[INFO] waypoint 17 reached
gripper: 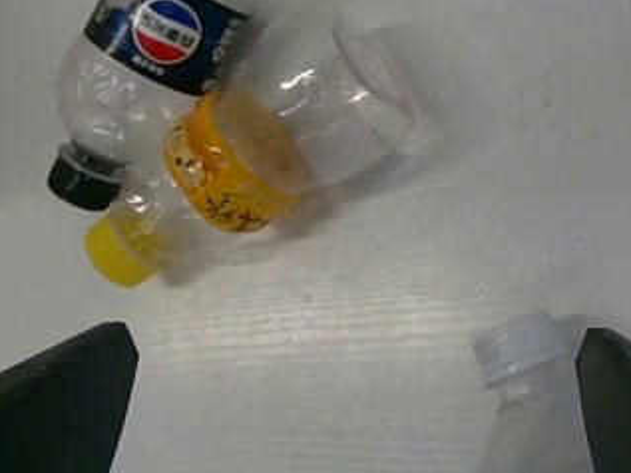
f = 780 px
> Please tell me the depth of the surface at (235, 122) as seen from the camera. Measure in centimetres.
30.1
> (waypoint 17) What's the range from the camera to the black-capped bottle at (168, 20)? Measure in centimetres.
31.4
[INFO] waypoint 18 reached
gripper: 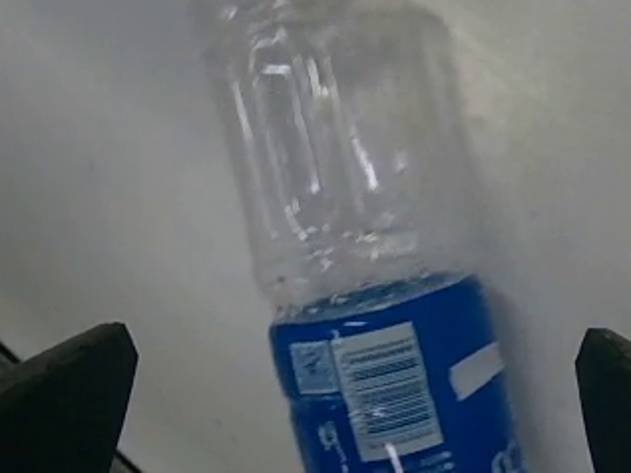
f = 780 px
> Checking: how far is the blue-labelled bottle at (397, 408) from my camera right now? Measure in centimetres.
19.3
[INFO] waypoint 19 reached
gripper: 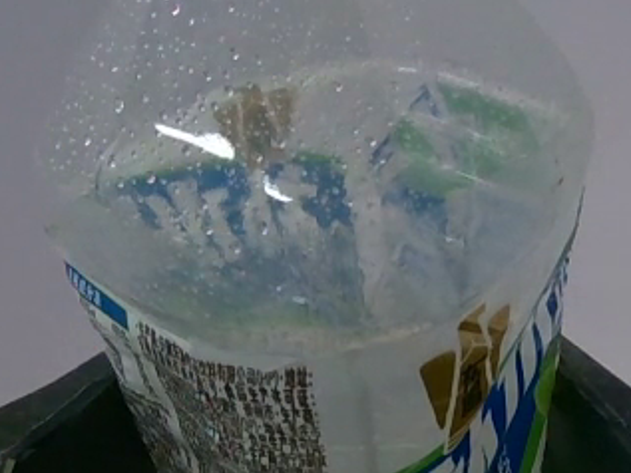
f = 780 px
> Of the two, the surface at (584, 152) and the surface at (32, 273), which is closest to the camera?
surface at (584, 152)
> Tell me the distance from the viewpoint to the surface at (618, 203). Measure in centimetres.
45.2
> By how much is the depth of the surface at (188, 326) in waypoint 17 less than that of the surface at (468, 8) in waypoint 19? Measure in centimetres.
7.1
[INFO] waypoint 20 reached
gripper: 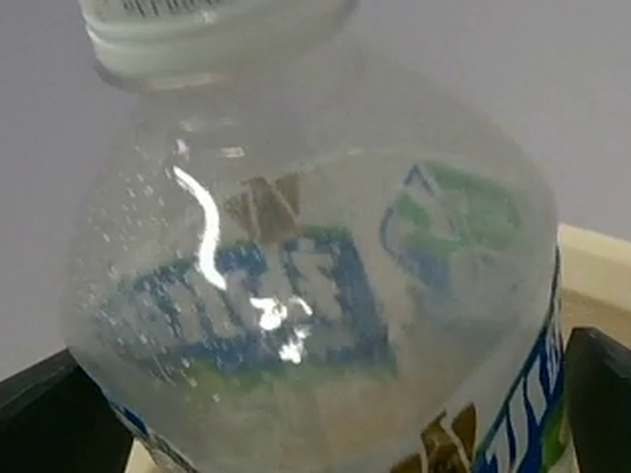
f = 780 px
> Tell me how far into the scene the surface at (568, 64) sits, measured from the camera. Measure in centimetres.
40.3
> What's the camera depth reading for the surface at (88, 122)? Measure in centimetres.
53.0
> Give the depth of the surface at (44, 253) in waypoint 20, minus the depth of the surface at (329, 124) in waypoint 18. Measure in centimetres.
27.4
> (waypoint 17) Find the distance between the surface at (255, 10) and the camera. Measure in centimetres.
33.6
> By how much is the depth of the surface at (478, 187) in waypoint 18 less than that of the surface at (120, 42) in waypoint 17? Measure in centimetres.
7.2
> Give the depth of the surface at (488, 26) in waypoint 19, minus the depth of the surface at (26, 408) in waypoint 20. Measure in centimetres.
32.0
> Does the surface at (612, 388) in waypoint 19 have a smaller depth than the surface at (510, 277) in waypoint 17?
Yes.
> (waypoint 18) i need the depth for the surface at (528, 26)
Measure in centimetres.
24.0
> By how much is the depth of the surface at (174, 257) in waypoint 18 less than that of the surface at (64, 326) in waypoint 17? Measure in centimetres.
10.1
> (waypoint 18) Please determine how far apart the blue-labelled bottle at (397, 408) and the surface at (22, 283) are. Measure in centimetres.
16.9
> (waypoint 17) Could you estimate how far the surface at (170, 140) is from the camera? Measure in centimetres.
30.8
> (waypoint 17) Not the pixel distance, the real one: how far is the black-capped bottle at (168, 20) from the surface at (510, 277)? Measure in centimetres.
16.9
